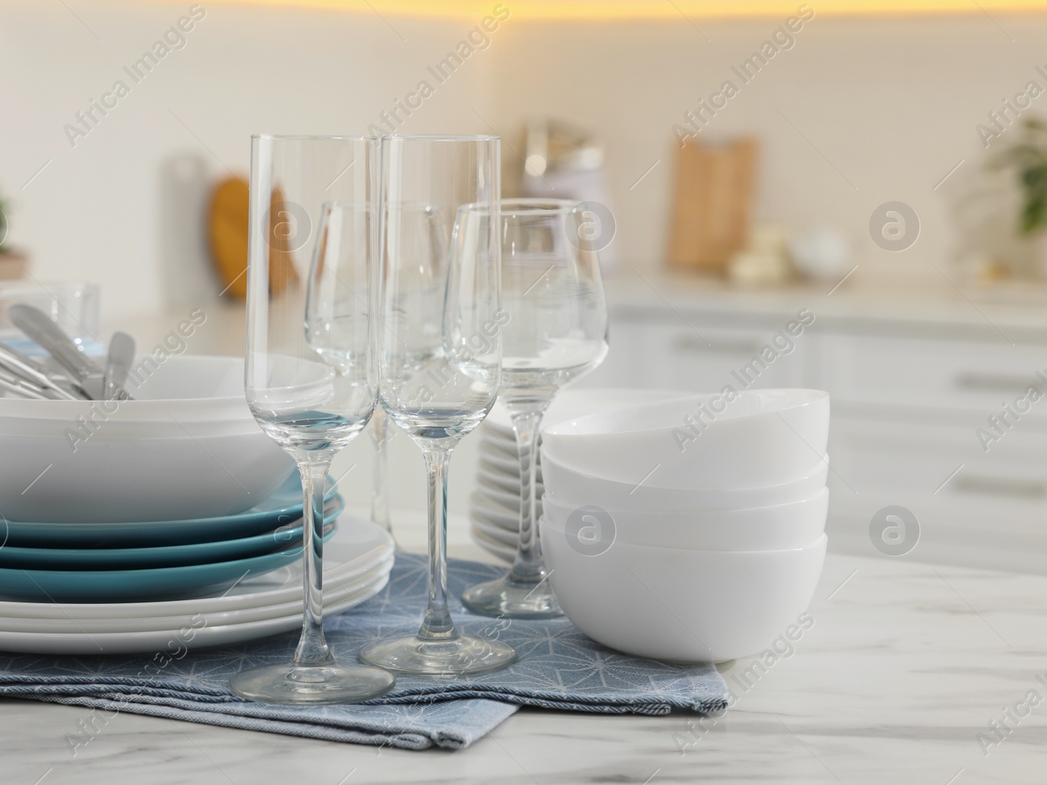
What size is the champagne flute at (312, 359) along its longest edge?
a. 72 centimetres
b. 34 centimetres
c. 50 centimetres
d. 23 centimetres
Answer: d.
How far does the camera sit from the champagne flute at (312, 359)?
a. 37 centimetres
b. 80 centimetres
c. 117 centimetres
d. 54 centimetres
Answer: b.
